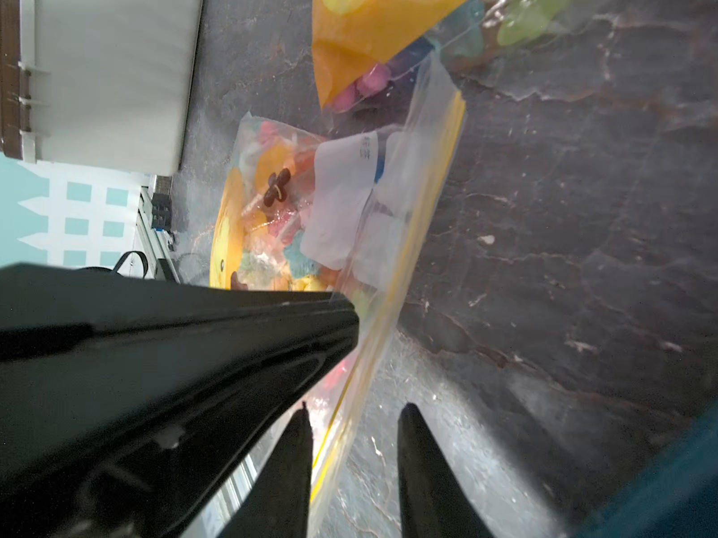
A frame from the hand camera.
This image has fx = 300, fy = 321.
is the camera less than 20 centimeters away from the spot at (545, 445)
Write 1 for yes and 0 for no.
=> 1
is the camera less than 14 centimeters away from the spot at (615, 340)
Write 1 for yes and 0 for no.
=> 1
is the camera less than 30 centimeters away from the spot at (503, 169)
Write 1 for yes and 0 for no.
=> 1
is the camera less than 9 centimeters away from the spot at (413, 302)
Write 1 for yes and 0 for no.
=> 0
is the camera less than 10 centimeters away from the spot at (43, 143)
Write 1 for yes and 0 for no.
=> 0
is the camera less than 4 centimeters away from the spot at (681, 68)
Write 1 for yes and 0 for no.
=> 0
